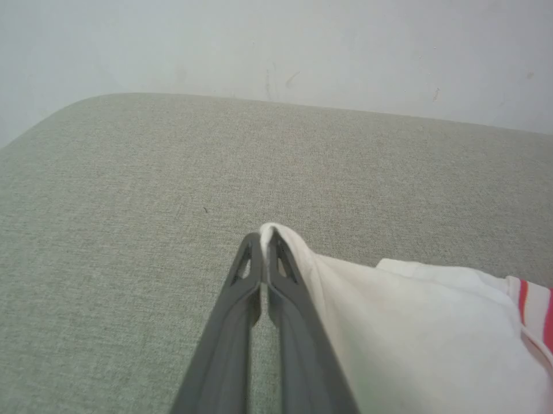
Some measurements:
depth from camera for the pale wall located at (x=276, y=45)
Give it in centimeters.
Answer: Maybe 41.1 cm.
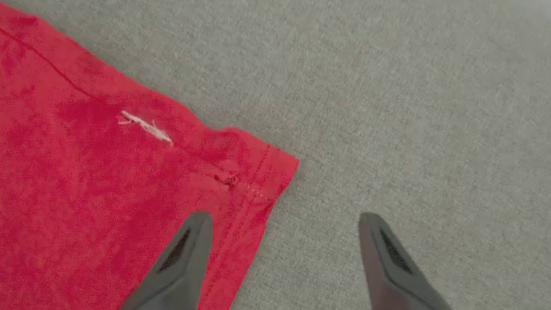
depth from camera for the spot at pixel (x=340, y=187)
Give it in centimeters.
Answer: Maybe 20.2 cm.
